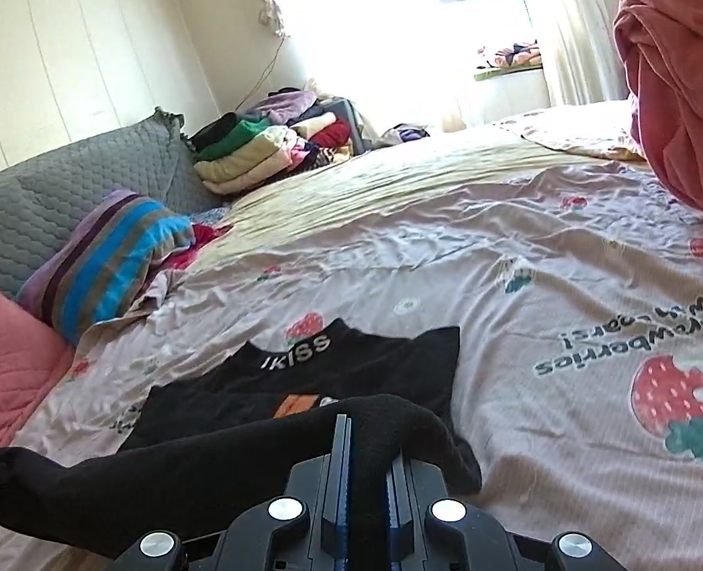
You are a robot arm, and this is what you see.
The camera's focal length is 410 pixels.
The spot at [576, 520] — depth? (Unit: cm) about 19 cm
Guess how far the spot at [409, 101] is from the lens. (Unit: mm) about 2656 mm
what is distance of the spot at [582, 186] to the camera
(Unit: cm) about 65 cm
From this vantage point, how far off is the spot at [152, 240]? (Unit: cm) about 105 cm
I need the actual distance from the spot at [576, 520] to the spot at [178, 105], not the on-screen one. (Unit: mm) about 2817 mm
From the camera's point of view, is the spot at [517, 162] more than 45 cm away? yep
